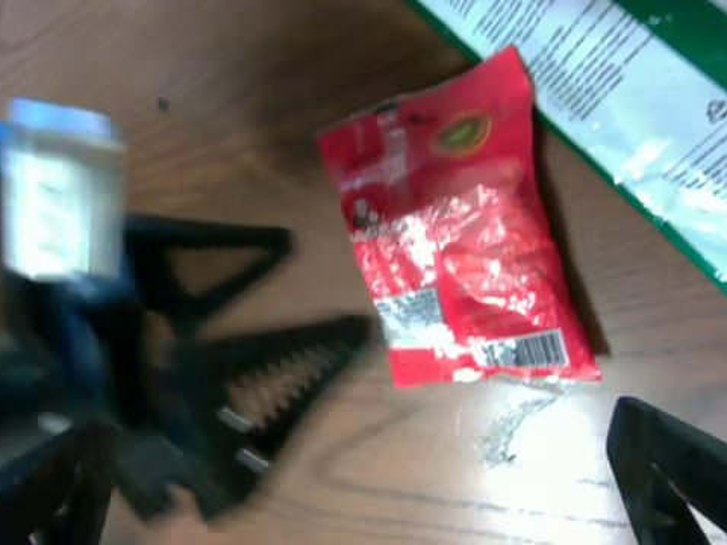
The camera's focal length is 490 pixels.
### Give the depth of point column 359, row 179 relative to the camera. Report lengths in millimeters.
268 millimetres.

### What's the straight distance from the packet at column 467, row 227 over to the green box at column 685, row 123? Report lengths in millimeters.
98 millimetres.

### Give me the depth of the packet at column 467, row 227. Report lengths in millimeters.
242 millimetres.

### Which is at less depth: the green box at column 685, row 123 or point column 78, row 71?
The green box at column 685, row 123.

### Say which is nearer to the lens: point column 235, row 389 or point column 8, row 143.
Point column 8, row 143.

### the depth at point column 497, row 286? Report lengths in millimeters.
242 millimetres.

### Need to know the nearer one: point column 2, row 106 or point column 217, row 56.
Point column 217, row 56.

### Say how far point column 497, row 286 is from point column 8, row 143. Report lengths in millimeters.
201 millimetres.

